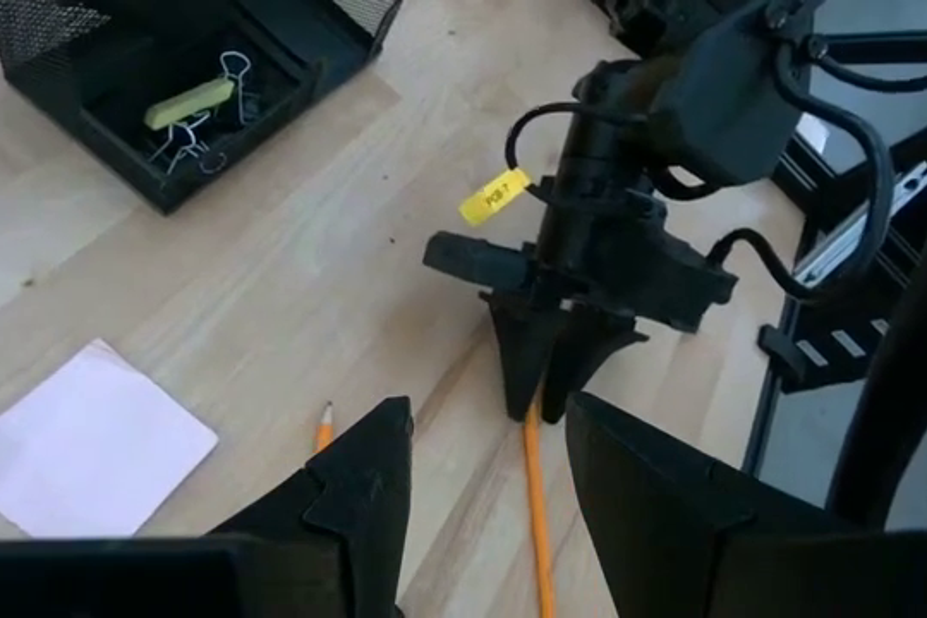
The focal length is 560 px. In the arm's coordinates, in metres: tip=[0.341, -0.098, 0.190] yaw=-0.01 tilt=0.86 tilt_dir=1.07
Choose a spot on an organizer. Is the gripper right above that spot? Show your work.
Organizer: at (98, 57)
Where the gripper would land: (263, 486)
Gap right in the image ≈ -0.105 m
Gap up in the image ≈ 0.176 m
Image right, in the arm's axes = (cos(yaw), sin(yaw)) = (cos(-0.01), sin(-0.01)) = (1.000, -0.010)
Image up, in the arm's axes = (-sin(yaw), cos(yaw)) = (0.010, 1.000)
Move = gap right × image right + gap up × image up = -0.105 × (1.000, -0.010) + 0.176 × (0.010, 1.000) = (-0.103, 0.177) m
Target = tip + move = (0.341, -0.098) + (-0.103, 0.177) = (0.238, 0.079) m
Length of the move = √((-0.103)² + 0.177²) = 0.205 m
Lined up (within 0.02 m)? 0.205 ≥ 0.02, so no
